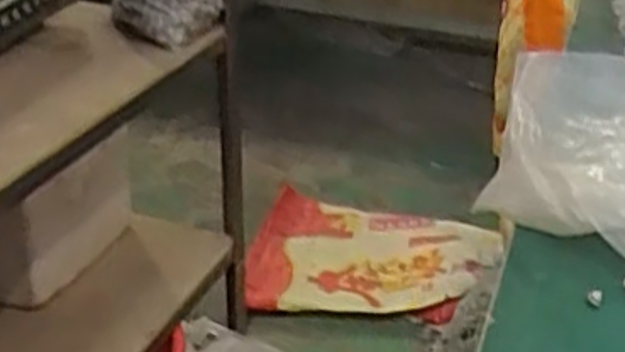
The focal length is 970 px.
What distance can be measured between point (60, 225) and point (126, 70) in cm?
31.3

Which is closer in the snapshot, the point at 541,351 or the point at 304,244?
the point at 541,351

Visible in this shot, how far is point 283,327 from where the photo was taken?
1.839 metres

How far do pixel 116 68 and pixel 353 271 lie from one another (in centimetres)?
73.1

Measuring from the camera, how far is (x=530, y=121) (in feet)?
2.614

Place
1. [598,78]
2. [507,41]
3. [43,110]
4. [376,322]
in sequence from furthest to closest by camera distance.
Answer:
1. [376,322]
2. [507,41]
3. [43,110]
4. [598,78]

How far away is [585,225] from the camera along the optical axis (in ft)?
2.198

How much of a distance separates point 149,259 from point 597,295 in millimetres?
1109

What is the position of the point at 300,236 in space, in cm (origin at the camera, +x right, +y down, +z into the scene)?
(-2.4, 12.8, 206.9)

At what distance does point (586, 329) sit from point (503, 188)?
148 mm

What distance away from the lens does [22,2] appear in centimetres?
146.2

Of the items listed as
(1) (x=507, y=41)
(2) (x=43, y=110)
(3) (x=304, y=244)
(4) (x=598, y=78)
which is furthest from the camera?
(3) (x=304, y=244)

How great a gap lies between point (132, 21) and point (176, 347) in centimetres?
51.2

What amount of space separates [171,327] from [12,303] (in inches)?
9.39

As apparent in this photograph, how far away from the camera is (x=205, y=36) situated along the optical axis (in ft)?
4.580

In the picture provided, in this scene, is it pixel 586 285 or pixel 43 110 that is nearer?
pixel 586 285

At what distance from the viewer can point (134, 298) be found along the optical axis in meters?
1.544

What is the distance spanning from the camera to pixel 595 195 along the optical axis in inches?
26.67

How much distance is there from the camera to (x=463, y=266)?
1.831 meters

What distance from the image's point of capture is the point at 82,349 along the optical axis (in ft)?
4.868

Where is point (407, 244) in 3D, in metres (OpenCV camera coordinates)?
(0.195, 0.141, 1.977)

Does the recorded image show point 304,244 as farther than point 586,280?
Yes

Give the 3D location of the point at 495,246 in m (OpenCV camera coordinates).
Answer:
(0.353, 0.136, 1.855)
